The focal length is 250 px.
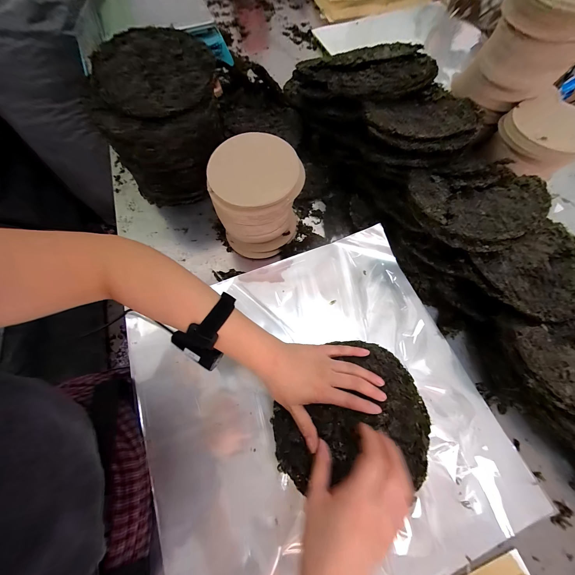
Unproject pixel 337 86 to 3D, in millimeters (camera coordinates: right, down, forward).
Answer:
(96, -387, 479)

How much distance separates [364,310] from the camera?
439 millimetres

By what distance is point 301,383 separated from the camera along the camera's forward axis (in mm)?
312

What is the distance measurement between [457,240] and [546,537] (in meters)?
0.431

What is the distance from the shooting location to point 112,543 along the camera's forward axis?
288 mm

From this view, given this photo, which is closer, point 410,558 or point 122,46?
point 410,558

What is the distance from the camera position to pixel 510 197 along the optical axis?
39.4cm

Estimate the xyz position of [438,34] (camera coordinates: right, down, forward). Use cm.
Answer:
(61.8, -103.6, 102.1)

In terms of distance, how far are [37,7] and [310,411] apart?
132.1 cm

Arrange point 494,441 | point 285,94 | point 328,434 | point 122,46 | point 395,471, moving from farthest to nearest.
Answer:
point 285,94
point 122,46
point 494,441
point 328,434
point 395,471

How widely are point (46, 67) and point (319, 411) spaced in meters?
1.262

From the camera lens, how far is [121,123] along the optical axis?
1.320 feet

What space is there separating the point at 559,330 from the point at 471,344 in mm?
112

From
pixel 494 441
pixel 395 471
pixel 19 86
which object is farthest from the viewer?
pixel 19 86

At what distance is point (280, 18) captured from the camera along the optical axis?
2.950ft

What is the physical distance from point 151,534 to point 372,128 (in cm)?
69.1

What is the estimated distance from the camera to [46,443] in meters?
0.219

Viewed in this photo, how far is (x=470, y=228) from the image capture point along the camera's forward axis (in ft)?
1.254

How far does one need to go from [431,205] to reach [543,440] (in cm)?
40.4

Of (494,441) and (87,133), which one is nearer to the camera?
(494,441)

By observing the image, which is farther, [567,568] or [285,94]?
[285,94]

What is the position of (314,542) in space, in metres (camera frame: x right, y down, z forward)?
(0.025, 0.239, 0.233)

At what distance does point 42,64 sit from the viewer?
782mm
